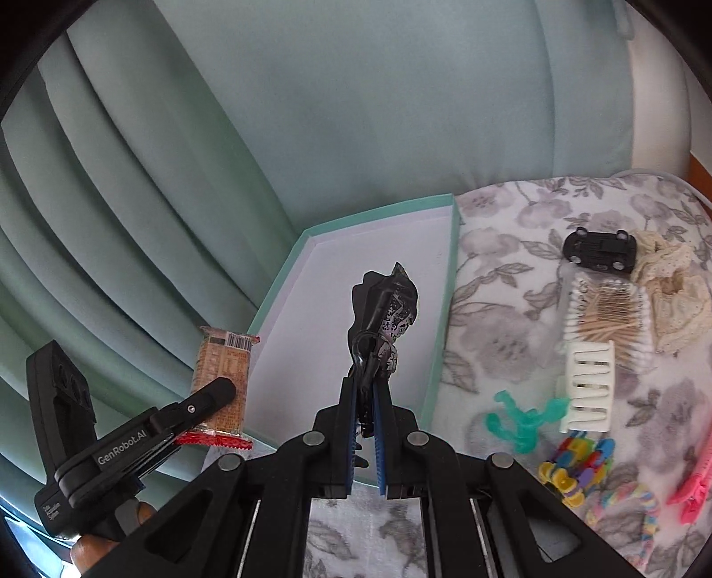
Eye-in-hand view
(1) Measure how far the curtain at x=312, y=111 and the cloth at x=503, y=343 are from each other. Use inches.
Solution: 12.3 inches
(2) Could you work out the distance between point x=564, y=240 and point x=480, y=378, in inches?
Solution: 6.4 inches
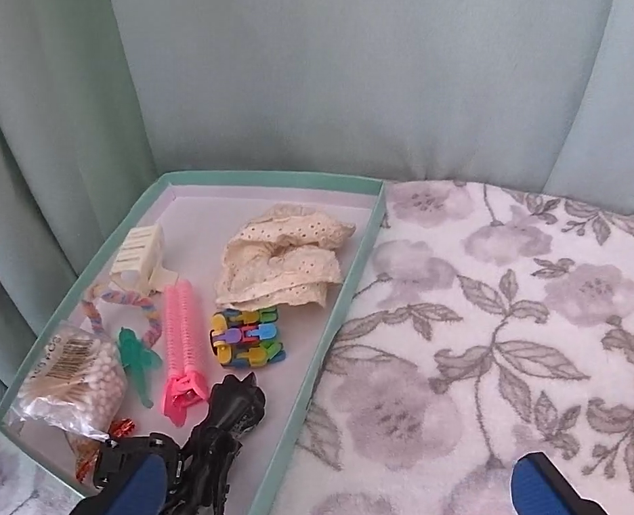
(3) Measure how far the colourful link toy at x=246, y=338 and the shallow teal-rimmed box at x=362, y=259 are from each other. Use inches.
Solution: 4.0 inches
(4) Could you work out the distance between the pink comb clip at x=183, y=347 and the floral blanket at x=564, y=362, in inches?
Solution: 9.7 inches
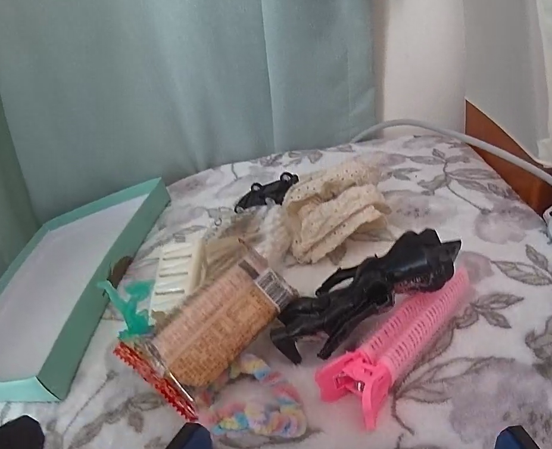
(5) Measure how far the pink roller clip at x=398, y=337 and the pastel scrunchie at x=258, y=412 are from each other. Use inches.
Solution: 3.0 inches
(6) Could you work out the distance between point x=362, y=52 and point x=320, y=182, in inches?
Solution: 8.6 inches
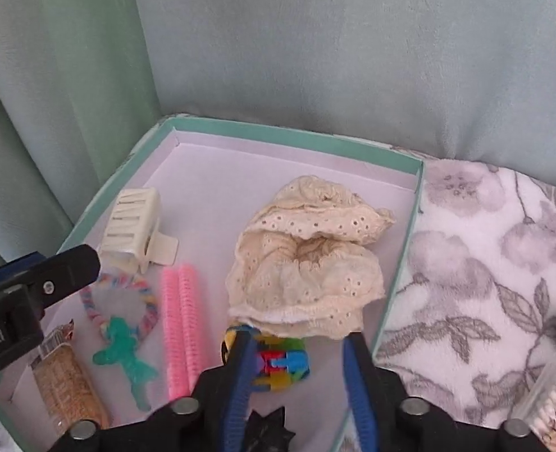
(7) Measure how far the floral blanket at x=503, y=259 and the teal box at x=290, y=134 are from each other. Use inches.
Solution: 7.3 inches
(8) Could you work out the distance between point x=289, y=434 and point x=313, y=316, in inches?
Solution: 2.4 inches
